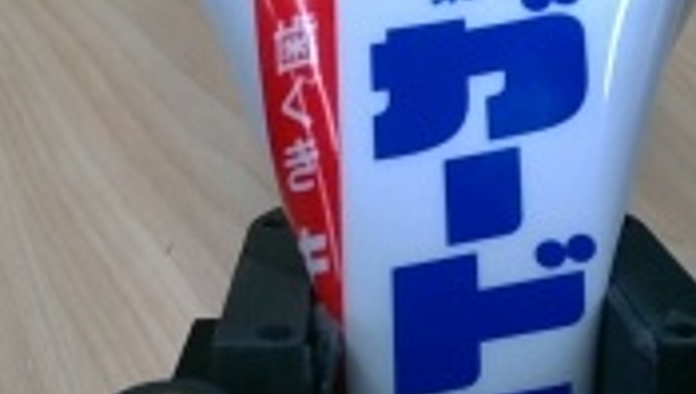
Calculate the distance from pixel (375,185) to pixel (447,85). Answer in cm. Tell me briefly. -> Approximately 1.1cm.
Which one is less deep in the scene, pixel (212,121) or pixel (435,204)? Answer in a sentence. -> Pixel (435,204) is closer to the camera.
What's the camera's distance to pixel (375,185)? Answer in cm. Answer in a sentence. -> The depth is 7.7cm.
